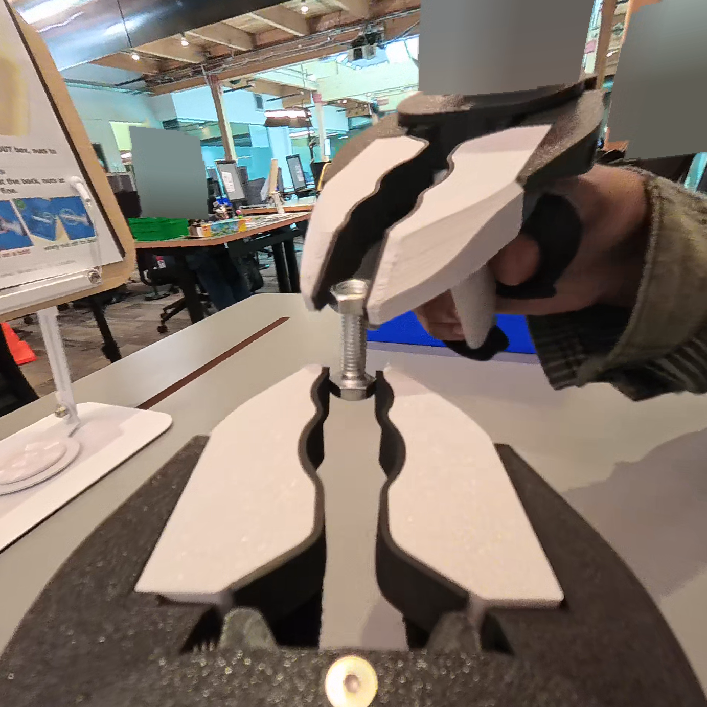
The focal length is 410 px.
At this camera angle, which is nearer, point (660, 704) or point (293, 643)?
point (660, 704)

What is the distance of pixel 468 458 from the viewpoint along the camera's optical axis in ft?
0.286

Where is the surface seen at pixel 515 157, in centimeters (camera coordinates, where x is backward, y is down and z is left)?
(-13.2, -5.7, -4.9)

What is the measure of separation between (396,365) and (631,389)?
0.302 m

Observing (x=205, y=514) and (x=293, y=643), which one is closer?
(x=205, y=514)

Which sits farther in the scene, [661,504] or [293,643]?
[661,504]

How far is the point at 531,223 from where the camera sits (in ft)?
0.481

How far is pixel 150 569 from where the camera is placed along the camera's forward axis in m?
0.062

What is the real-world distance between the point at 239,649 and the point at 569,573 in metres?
0.052

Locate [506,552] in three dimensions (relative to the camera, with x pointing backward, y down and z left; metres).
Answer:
(-0.066, 0.034, -0.026)

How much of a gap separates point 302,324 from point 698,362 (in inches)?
22.44

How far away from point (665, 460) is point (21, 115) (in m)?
0.585

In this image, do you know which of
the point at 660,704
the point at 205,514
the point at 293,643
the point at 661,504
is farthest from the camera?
the point at 661,504

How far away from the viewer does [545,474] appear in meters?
0.305

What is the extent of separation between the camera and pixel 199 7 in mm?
4516

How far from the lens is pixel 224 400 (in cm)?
47.8

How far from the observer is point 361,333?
0.122 m

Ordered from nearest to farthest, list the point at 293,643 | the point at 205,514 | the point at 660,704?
the point at 660,704, the point at 205,514, the point at 293,643

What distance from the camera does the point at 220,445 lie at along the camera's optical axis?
90 millimetres

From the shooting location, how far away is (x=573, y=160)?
13.2cm

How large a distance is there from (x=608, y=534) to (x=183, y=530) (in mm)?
276

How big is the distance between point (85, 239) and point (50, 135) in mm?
86

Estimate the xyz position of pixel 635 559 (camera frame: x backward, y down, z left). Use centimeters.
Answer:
(-22.9, 12.3, -16.7)
